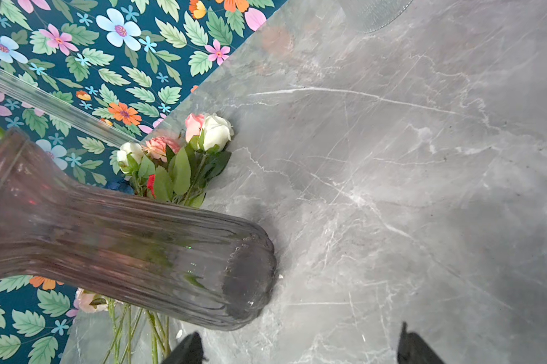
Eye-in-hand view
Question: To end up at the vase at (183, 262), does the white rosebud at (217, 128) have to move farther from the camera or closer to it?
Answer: closer

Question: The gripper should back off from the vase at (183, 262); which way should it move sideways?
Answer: right

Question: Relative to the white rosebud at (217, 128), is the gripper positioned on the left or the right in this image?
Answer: right

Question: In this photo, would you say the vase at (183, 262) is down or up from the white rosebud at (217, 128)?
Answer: down

